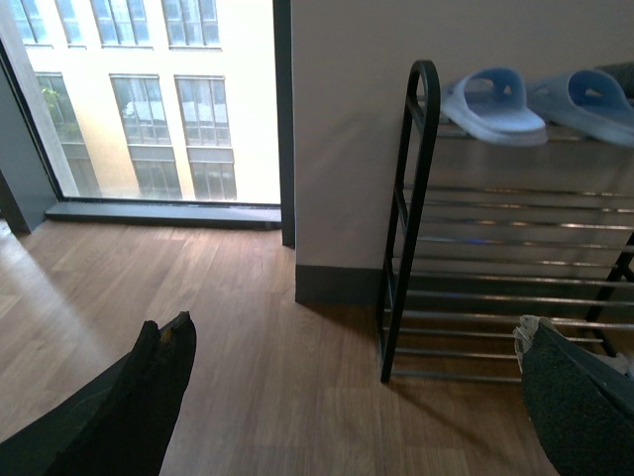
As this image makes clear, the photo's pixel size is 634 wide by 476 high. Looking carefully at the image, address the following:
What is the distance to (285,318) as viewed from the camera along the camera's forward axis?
33.05 inches

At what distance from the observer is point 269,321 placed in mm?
832

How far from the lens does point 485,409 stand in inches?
26.14

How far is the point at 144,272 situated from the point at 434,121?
809 millimetres

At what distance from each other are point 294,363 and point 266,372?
54 mm

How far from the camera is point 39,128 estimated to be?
3.629 ft

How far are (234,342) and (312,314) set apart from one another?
0.174 m

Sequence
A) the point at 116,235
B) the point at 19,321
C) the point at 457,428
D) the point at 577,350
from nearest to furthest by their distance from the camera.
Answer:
the point at 577,350 → the point at 457,428 → the point at 19,321 → the point at 116,235

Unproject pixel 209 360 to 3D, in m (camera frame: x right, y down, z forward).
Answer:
(-0.202, 0.221, 0.747)

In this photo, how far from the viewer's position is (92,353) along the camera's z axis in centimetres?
76.4

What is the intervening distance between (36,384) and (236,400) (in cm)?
36.7

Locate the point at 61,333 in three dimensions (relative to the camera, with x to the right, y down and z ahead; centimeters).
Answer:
(-52.1, 18.4, 80.3)

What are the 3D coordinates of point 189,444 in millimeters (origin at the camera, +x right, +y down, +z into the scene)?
(-198, 314, 614)

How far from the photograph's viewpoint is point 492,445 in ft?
2.005

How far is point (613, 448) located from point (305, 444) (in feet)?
2.013

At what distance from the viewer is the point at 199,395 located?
687mm

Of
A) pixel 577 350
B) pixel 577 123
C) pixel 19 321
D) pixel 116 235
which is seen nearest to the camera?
pixel 577 350

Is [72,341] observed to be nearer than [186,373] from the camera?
No

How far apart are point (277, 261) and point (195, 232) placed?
0.272m

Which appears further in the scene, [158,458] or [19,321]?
[19,321]

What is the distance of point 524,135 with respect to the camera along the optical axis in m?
0.407

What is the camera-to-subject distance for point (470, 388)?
0.698 m

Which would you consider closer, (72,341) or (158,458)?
(158,458)
